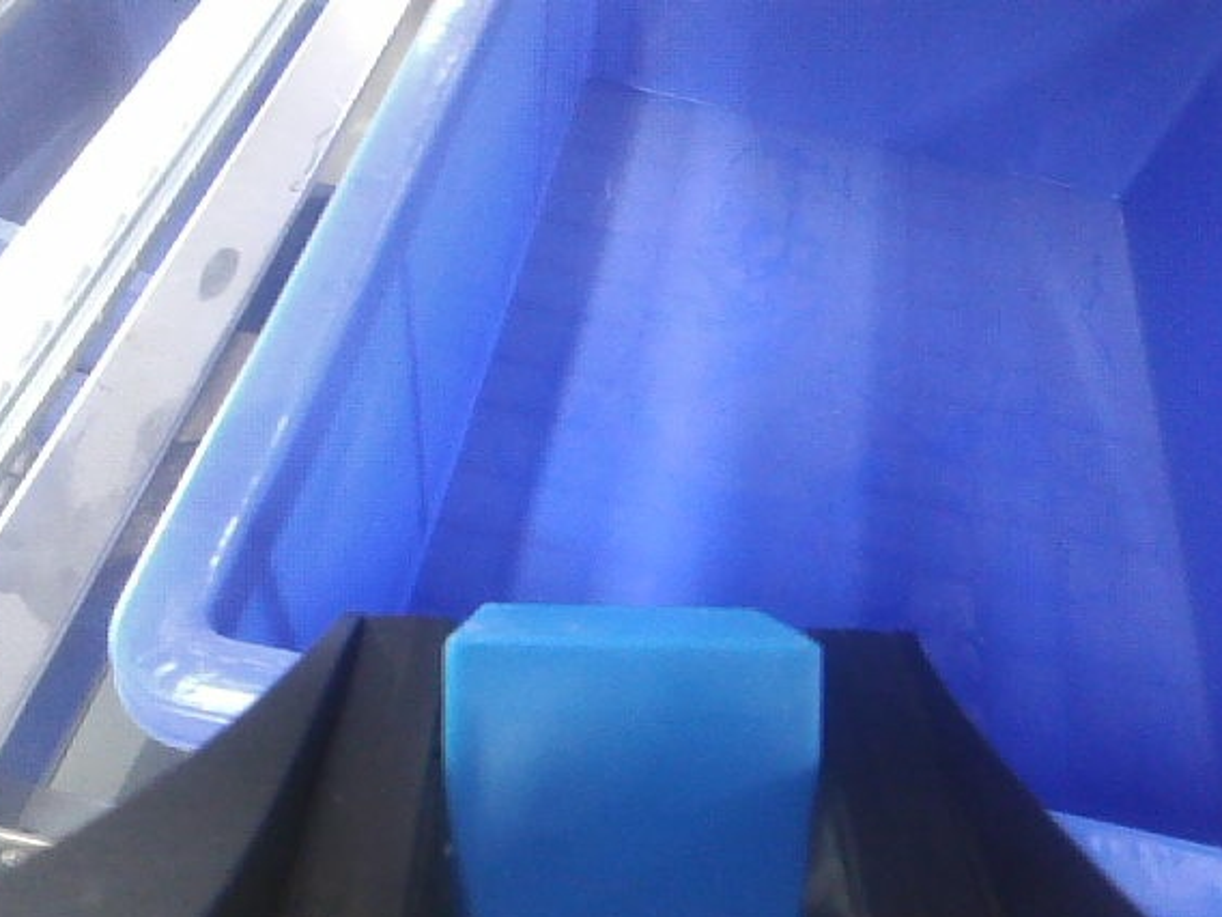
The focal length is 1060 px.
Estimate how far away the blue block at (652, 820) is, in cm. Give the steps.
True size: about 3.1 cm
Opposite edges: (447, 816), (807, 824)
Size in pixels = sqrt((807 - 447)^2 + (824 - 816)^2) = 360 px
Depth = focal length * true size / size in pixels = 1060 * 3.1 / 360 = 9.1 cm
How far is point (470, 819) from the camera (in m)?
0.091
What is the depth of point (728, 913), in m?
0.094
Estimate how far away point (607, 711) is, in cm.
8.9
